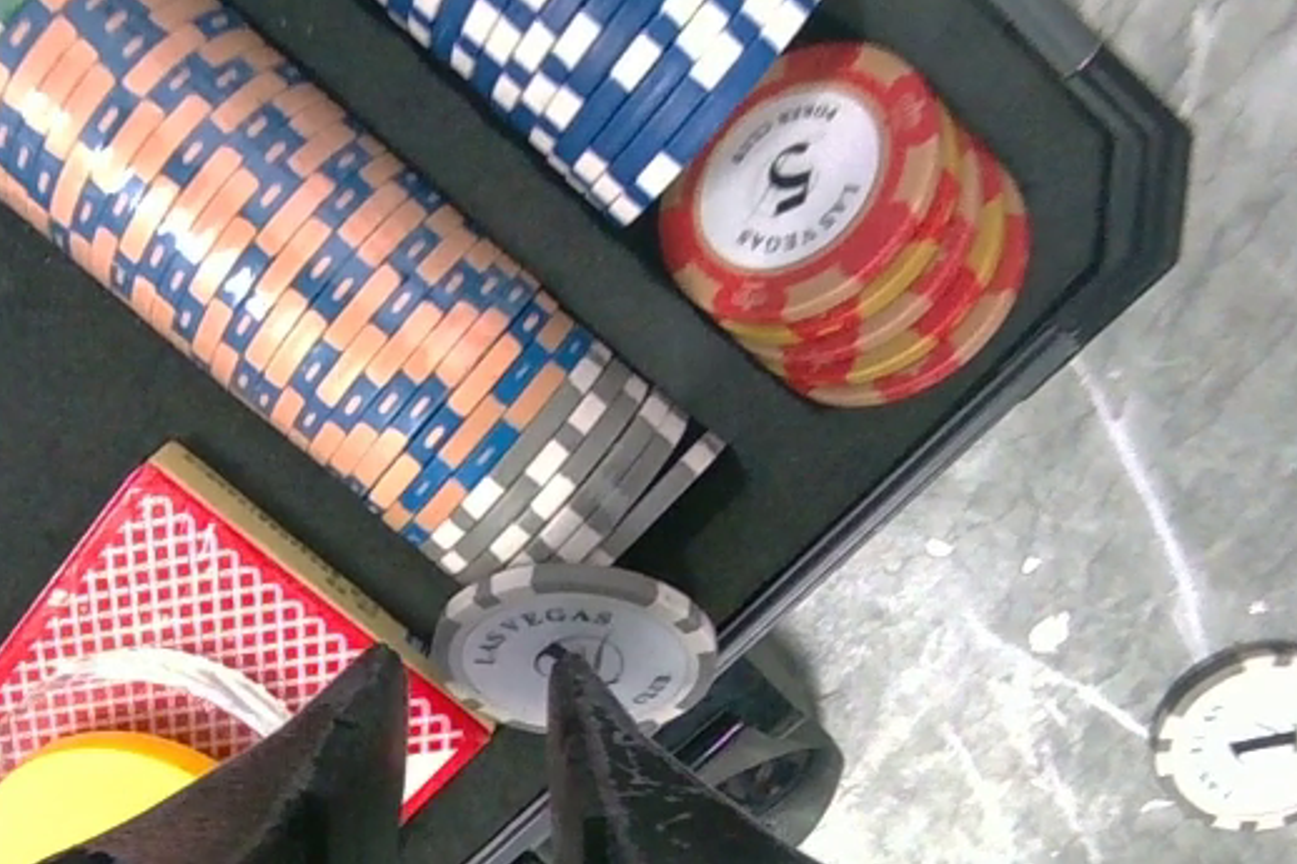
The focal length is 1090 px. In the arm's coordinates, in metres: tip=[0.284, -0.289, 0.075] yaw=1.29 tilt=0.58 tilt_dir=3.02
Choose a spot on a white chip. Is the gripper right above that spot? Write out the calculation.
White chip: at (1260, 732)
Where the gripper would land: (477, 663)
Error right in the picture ≈ 0.145 m
Error up in the picture ≈ -0.036 m
Picture right, in the arm's axes = (cos(yaw), sin(yaw)) = (cos(1.29), sin(1.29)) = (0.277, 0.961)
Picture up, in the arm's axes = (-sin(yaw), cos(yaw)) = (-0.961, 0.277)
Move = error right × picture right + error up × picture up = 0.145 × (0.277, 0.961) + (-0.036) × (-0.961, 0.277) = (0.075, 0.129) m
Target = tip + move = (0.284, -0.289) + (0.075, 0.129) = (0.359, -0.160) m
Distance to move = √(0.075² + 0.129²) = 0.149 m
Lined up (within 0.02 m)? 0.149 ≥ 0.02, so no
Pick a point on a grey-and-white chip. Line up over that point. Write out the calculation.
Grey-and-white chip: at (602, 632)
Where the gripper would land: (477, 663)
Error right in the picture ≈ 0.017 m
Error up in the picture ≈ 0.007 m
Picture right, in the arm's axes = (cos(yaw), sin(yaw)) = (cos(1.29), sin(1.29)) = (0.277, 0.961)
Picture up, in the arm's axes = (-sin(yaw), cos(yaw)) = (-0.961, 0.277)
Move = error right × picture right + error up × picture up = 0.017 × (0.277, 0.961) + 0.007 × (-0.961, 0.277) = (-0.002, 0.018) m
Target = tip + move = (0.284, -0.289) + (-0.002, 0.018) = (0.282, -0.271) m
Distance to move = √((-0.002)² + 0.018²) = 0.018 m
Lined up to begin with (within 0.02 m)? 0.018 < 0.02, so yes
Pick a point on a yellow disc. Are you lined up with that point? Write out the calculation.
Yellow disc: at (76, 797)
Where the gripper would land: (477, 663)
Error right in the picture ≈ -0.057 m
Error up in the picture ≈ -0.020 m
Picture right, in the arm's axes = (cos(yaw), sin(yaw)) = (cos(1.29), sin(1.29)) = (0.277, 0.961)
Picture up, in the arm's axes = (-sin(yaw), cos(yaw)) = (-0.961, 0.277)
Move = error right × picture right + error up × picture up = -0.057 × (0.277, 0.961) + (-0.020) × (-0.961, 0.277) = (0.003, -0.060) m
Target = tip + move = (0.284, -0.289) + (0.003, -0.060) = (0.287, -0.349) m
Distance to move = √(0.003² + (-0.060)²) = 0.060 m
Lined up (within 0.02 m)? 0.060 ≥ 0.02, so no
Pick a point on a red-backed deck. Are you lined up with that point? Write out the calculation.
Red-backed deck: at (189, 584)
Where the gripper would land: (477, 663)
Error right in the picture ≈ -0.044 m
Error up in the picture ≈ 0.007 m
Picture right, in the arm's axes = (cos(yaw), sin(yaw)) = (cos(1.29), sin(1.29)) = (0.277, 0.961)
Picture up, in the arm's axes = (-sin(yaw), cos(yaw)) = (-0.961, 0.277)
Move = error right × picture right + error up × picture up = -0.044 × (0.277, 0.961) + 0.007 × (-0.961, 0.277) = (-0.019, -0.040) m
Target = tip + move = (0.284, -0.289) + (-0.019, -0.040) = (0.265, -0.329) m
Distance to move = √((-0.019)² + (-0.040)²) = 0.044 m
Lined up (within 0.02 m)? 0.044 ≥ 0.02, so no
